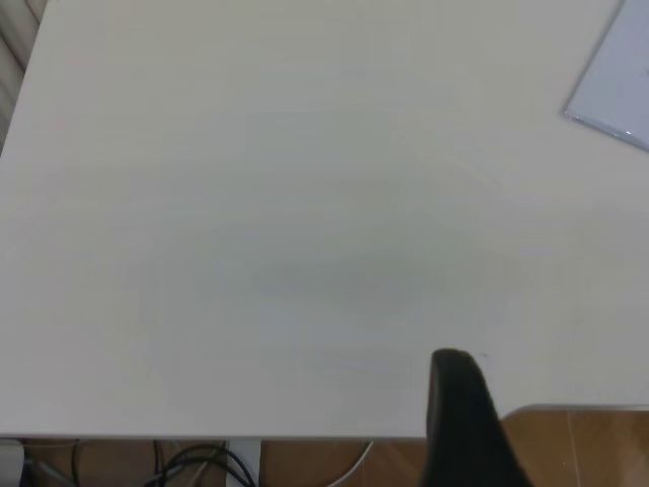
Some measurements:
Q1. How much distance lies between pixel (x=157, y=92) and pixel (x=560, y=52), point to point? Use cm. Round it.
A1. Approx. 38 centimeters

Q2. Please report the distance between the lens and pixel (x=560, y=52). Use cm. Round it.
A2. Approx. 59 centimeters

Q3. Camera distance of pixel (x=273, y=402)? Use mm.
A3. Approx. 457 millimeters

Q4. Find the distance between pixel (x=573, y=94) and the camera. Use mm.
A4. Approx. 569 millimeters

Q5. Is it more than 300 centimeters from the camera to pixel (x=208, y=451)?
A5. No

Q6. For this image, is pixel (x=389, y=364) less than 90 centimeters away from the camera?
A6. Yes

